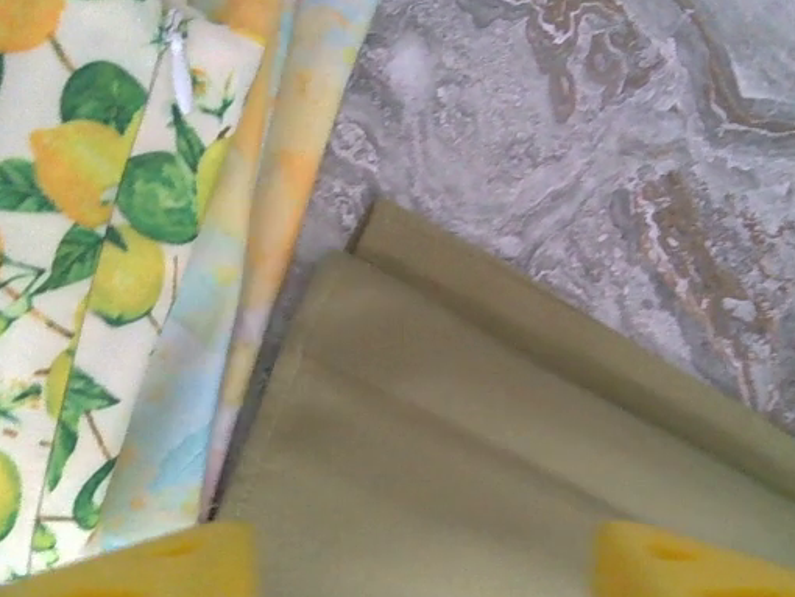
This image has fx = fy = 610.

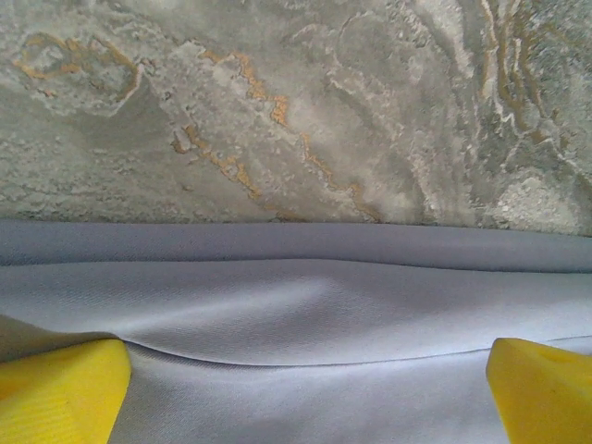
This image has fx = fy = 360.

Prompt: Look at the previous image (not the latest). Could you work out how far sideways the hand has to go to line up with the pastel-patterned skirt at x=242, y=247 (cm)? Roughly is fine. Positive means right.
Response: -5

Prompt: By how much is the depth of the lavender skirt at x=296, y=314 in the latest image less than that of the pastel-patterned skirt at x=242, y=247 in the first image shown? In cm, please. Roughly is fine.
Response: 8

